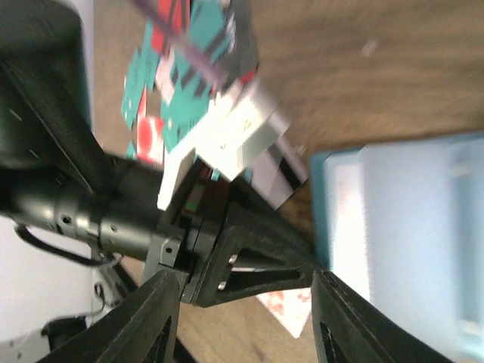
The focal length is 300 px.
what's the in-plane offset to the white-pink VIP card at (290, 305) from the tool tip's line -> right: 3.5 cm, down: 11.0 cm
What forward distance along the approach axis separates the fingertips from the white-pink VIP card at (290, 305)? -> 9.2 cm
